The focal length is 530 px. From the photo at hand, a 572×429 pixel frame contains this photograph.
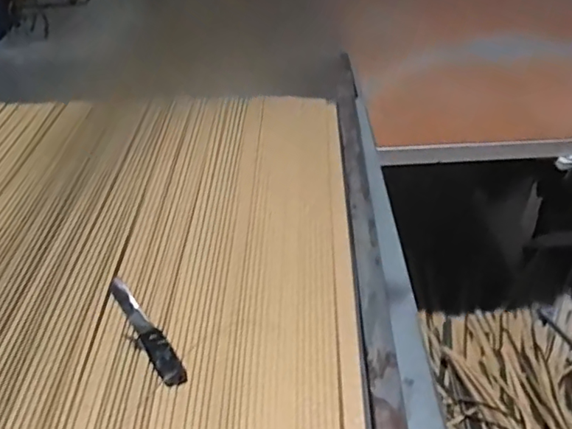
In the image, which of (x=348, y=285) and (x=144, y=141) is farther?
(x=144, y=141)

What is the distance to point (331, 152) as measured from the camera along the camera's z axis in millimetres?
1011

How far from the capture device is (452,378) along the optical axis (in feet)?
5.01

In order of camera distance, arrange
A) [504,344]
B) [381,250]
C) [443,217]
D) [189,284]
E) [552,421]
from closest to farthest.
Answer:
[189,284] → [381,250] → [552,421] → [504,344] → [443,217]

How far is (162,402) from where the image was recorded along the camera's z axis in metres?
0.63

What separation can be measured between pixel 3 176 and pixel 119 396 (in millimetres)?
594

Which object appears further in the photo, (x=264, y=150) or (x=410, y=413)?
(x=264, y=150)

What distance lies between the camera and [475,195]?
195.0cm

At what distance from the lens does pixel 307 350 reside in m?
0.69

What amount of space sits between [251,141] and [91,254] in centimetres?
40.5

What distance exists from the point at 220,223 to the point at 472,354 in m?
1.08

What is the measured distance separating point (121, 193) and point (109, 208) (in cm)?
4.0

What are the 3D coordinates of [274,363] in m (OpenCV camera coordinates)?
(-0.015, 0.194, 0.685)

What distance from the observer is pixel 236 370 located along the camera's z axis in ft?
2.22

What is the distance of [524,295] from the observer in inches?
76.16

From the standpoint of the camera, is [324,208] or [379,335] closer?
[379,335]

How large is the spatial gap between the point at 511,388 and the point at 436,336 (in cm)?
28.2

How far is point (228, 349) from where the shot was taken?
0.69 meters

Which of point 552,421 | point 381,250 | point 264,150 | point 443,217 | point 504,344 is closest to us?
point 381,250

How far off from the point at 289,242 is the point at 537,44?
3.030 ft

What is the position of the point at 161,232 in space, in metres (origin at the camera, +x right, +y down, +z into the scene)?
(-0.204, 0.030, 0.857)

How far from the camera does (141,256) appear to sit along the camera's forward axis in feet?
2.65

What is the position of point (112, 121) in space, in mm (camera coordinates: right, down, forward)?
(-369, -196, 1107)
